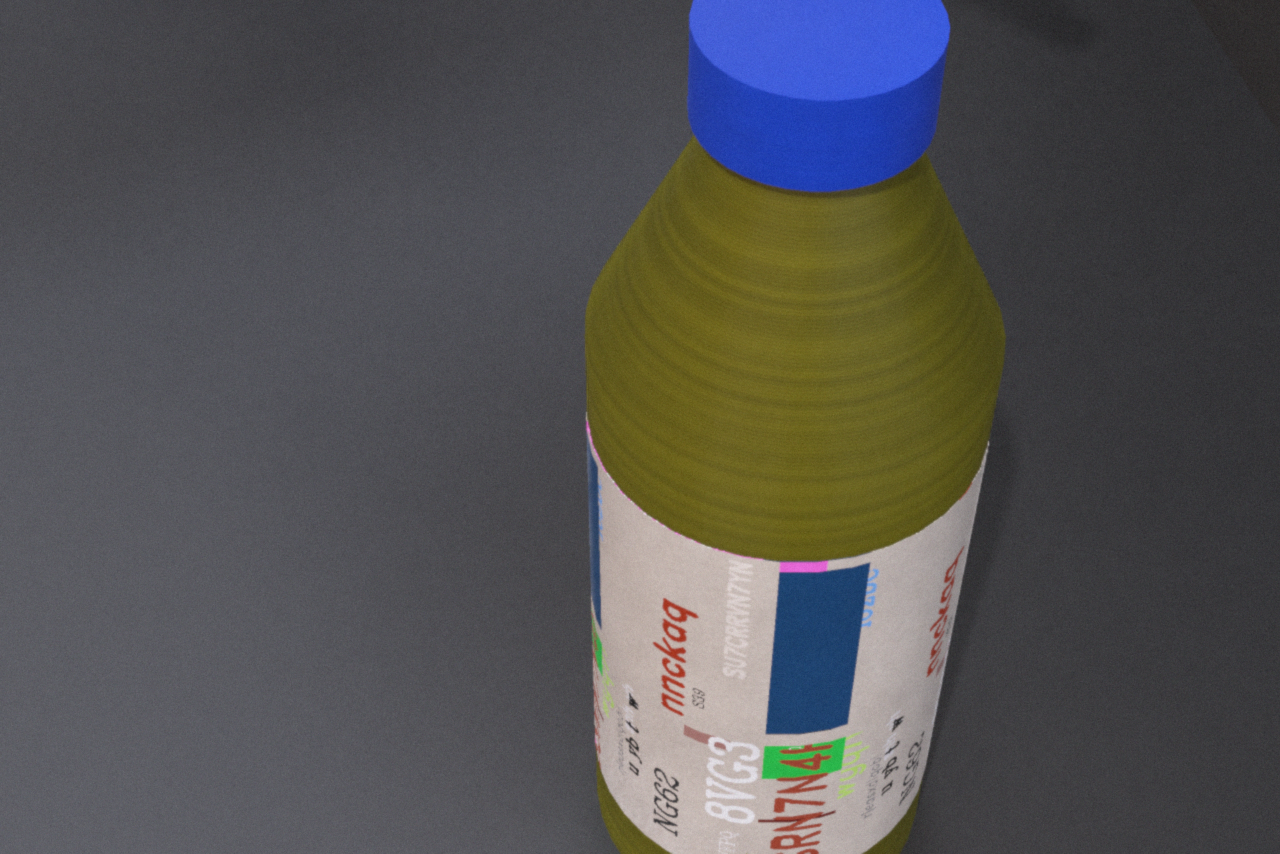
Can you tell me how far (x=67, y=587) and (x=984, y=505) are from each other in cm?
17.9

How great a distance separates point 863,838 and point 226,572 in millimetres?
136

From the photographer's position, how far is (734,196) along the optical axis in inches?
9.06

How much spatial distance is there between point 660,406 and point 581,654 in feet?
0.409

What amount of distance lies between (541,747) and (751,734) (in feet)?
0.240

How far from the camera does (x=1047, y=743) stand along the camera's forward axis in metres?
0.345

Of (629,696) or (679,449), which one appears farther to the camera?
(629,696)

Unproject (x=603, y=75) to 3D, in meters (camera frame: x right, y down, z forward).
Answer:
(-0.009, -0.087, 0.479)

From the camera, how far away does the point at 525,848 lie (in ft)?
1.085

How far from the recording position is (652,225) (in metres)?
0.244

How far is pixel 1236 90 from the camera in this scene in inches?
18.72

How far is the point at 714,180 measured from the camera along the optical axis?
0.232 m

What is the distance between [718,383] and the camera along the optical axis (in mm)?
238

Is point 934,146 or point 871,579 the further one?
point 934,146

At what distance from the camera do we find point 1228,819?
33.5 cm

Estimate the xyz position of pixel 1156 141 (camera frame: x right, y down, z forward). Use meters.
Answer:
(0.123, -0.068, 0.462)

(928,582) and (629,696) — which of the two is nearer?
(928,582)
